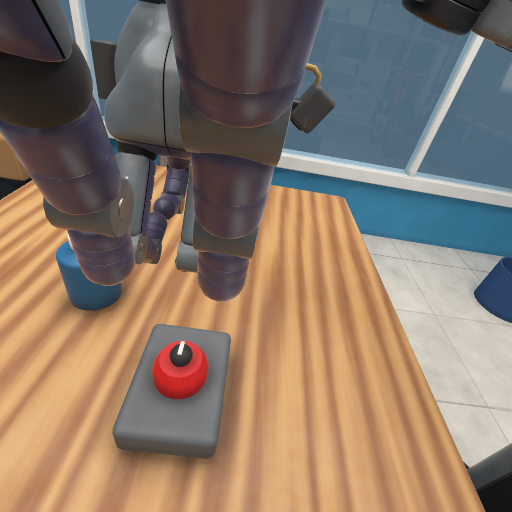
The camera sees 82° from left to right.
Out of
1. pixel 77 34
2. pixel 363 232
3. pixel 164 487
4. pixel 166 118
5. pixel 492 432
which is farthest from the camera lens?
pixel 363 232

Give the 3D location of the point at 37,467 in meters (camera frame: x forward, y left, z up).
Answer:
(0.328, 0.243, -0.235)

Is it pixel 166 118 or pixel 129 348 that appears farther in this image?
pixel 129 348

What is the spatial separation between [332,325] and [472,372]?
1.544 metres

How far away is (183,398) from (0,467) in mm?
203

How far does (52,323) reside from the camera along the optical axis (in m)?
0.472

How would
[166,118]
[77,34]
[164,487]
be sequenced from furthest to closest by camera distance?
[77,34] > [164,487] > [166,118]

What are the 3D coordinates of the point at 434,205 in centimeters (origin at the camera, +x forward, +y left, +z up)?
(243.5, -147.4, 41.7)

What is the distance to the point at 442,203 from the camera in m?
2.422

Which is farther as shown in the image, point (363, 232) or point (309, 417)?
point (363, 232)

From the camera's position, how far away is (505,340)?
184.0 cm

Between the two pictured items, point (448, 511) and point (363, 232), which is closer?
point (448, 511)

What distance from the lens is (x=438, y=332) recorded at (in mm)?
1802

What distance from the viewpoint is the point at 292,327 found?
54.5 centimetres

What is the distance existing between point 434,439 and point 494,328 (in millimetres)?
1981

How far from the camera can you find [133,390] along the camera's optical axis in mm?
361

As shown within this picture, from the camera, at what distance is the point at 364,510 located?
1.130 ft

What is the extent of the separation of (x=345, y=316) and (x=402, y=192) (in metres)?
2.146

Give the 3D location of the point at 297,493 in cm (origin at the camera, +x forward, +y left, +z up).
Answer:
(34.7, -4.9, -28.0)

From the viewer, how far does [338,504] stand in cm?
34.5

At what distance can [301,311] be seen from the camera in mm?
581

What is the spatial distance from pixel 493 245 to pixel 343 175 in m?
1.602

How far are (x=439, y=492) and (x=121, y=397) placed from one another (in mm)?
428
